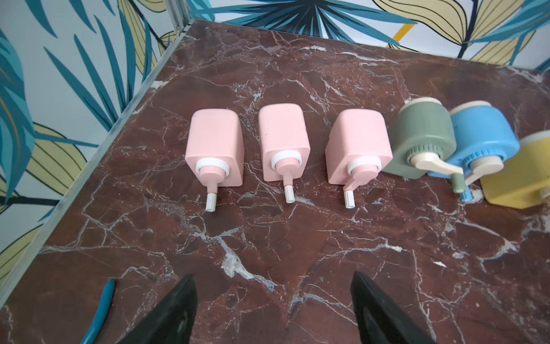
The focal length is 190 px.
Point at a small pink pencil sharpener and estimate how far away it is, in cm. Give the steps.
Position in the image: (214, 152)
Opposite edges: (214, 109), (214, 210)
Apparent size = 210 − 109 = 101 px
Real size ≈ 11.4 cm
Distance from the camera = focal length × real size / apparent size = 190 × 11.4 / 101 = 21.4 cm
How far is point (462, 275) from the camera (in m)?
0.227
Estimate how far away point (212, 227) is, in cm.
24.3
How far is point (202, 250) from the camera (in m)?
0.230
